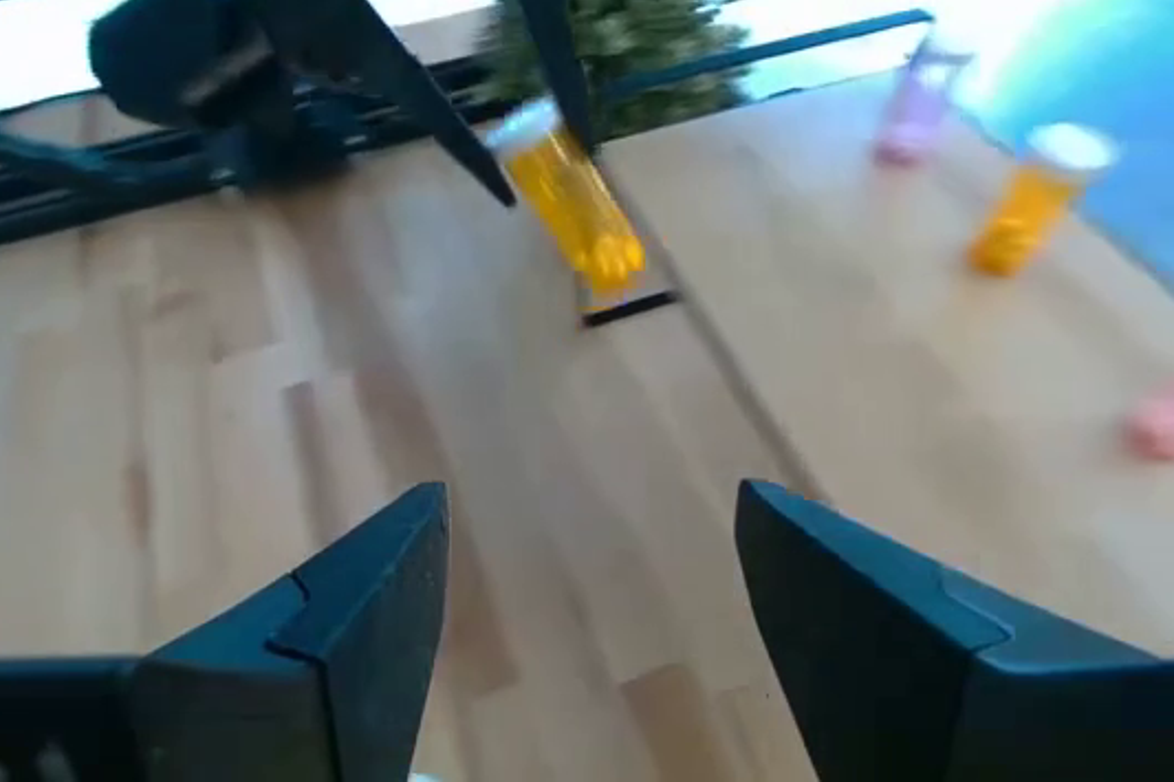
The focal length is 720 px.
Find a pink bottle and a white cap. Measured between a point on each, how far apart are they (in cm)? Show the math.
Pink bottle: pixel (921, 102), depth ≈ 34.4 cm
White cap: pixel (1073, 146), depth ≈ 26.7 cm
Difference across the image ≈ 5.0 cm
Depth difference = 34.4 - 26.7 = 7.7 cm
Total distance = √(difference across the image² + depth difference²) = √(5.0² + 7.7²) = 9.2 cm
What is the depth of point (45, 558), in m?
0.41
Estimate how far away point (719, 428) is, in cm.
44.8
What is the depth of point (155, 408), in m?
0.47
